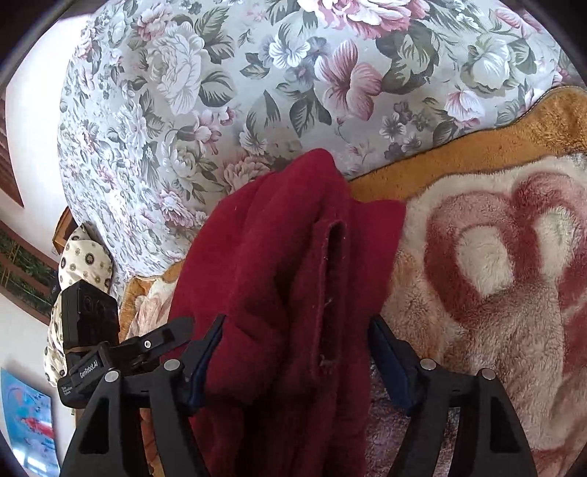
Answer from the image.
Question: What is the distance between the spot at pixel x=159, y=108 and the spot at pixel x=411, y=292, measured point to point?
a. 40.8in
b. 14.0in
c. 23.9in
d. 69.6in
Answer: b

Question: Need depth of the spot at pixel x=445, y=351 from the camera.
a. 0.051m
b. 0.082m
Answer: b

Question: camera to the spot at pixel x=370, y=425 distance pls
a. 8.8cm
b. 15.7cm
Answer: a

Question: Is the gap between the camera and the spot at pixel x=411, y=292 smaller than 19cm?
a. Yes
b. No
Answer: a

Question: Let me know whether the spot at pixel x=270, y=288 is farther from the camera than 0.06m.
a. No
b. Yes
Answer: b

